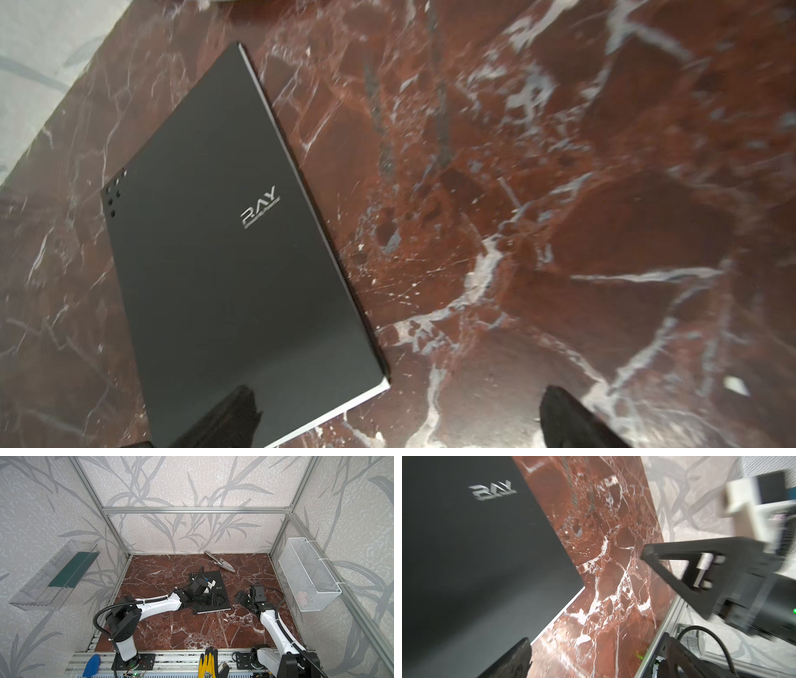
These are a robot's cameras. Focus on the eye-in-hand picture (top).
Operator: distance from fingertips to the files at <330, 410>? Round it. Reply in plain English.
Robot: The separation between the fingertips and the files at <330, 410> measures 6 inches.
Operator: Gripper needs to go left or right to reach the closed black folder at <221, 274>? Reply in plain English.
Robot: To center on the closed black folder at <221, 274>, the arm must translate left.
